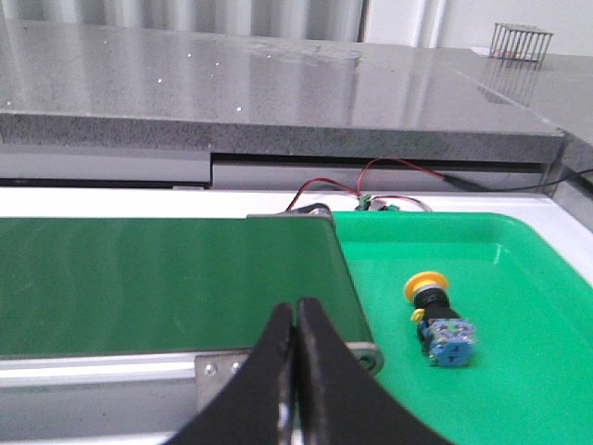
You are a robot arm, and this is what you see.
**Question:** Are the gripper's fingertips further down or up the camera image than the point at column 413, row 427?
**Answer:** Up

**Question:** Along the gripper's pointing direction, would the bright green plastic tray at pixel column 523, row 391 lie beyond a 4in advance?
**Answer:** Yes

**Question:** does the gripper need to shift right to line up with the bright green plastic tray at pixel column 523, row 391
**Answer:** Yes

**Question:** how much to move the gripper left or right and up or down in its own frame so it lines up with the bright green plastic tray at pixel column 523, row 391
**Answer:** 6.5in to the right and 6.7in down

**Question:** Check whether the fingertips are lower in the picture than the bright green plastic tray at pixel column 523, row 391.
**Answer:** No

